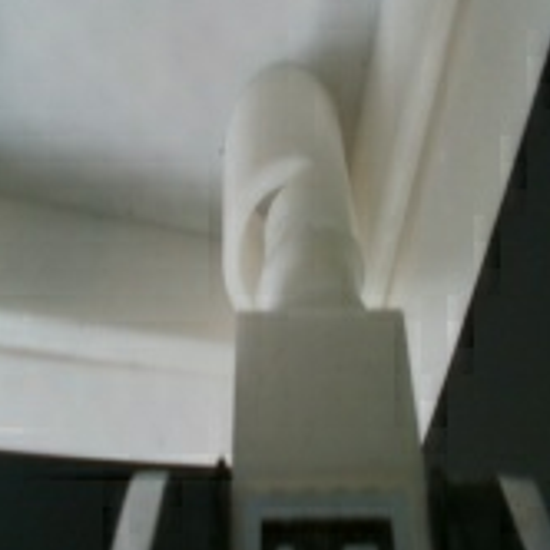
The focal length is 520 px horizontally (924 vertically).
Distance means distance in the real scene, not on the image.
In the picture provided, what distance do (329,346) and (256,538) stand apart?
2.0 centimetres

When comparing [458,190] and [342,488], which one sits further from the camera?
[458,190]

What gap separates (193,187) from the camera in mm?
151

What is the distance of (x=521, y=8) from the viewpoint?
0.108 m

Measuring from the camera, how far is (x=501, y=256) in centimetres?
17.1

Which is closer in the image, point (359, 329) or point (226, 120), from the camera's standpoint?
point (359, 329)

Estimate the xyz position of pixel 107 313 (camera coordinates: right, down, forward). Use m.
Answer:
(-0.043, 0.005, 0.138)

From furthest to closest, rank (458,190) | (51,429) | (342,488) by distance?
(51,429), (458,190), (342,488)

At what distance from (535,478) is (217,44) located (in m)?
0.167

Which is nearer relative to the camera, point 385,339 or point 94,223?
point 385,339

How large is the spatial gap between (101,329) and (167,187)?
3.0 cm

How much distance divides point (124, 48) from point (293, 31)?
0.043 meters

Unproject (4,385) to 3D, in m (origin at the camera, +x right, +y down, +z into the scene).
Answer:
(-0.070, 0.016, 0.140)

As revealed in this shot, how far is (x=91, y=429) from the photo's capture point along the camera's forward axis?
147 millimetres

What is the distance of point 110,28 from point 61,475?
0.101 meters

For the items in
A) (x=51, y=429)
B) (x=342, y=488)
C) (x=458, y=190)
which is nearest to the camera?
(x=342, y=488)

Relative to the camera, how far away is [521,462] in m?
0.211

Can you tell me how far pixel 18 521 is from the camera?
19.7 centimetres

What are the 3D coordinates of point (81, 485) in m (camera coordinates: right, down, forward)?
(-0.069, 0.042, 0.193)

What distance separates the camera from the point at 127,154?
0.146m

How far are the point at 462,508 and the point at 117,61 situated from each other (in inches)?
4.10

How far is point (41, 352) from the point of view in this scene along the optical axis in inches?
5.37

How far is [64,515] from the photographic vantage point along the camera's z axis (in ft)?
0.650
